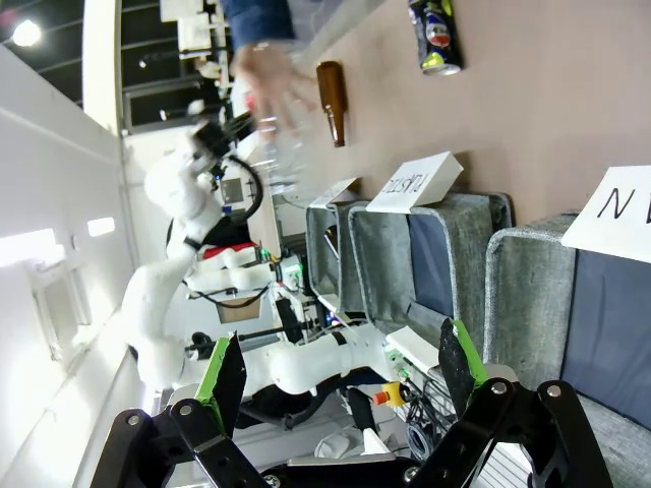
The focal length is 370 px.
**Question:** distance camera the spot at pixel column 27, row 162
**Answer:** Roughly 219 cm.

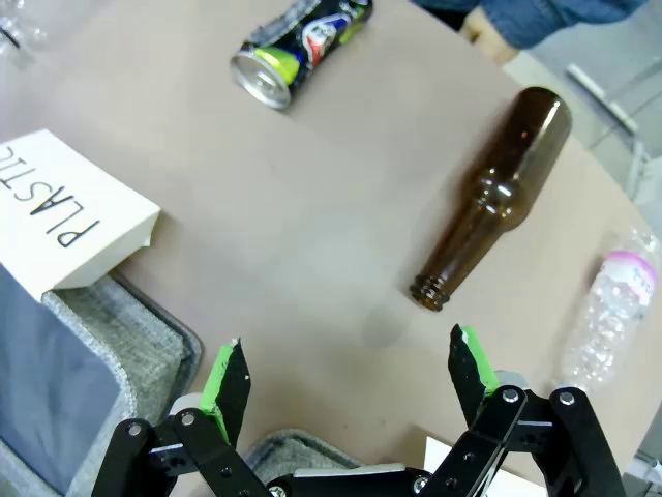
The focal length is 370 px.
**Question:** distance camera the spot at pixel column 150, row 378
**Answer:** Roughly 16 cm.

